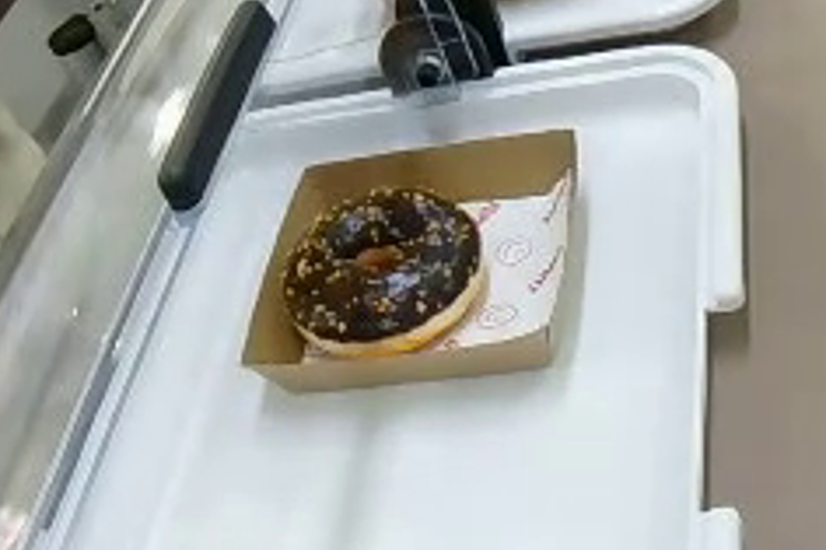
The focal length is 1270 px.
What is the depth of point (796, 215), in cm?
56.1
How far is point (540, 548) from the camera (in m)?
0.465
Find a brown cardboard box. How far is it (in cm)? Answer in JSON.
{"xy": [505, 166], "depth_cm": 60.6}
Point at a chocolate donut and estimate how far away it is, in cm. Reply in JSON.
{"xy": [386, 267], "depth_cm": 56.3}
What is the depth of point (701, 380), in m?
0.480
